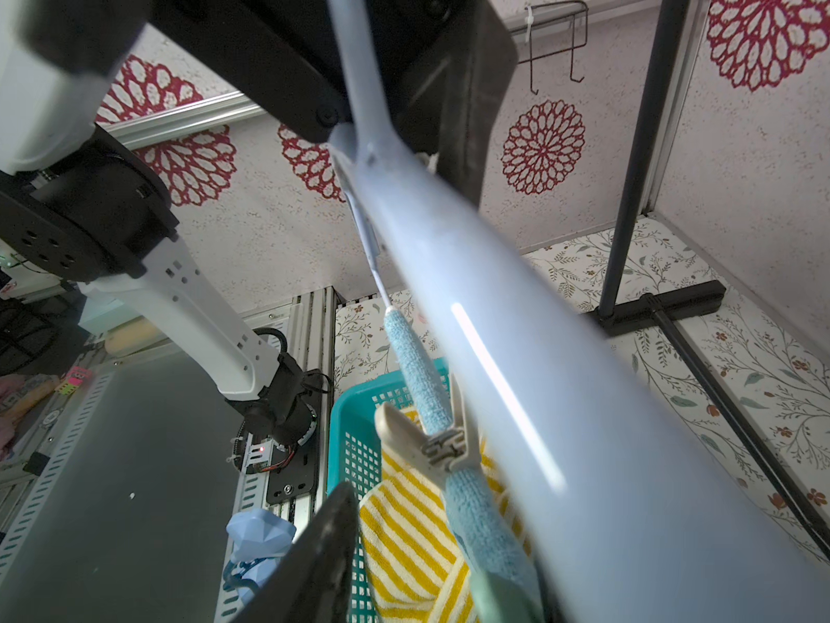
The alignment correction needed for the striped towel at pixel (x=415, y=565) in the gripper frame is 3 cm to the left and 30 cm down.
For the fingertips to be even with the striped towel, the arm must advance 15 cm.
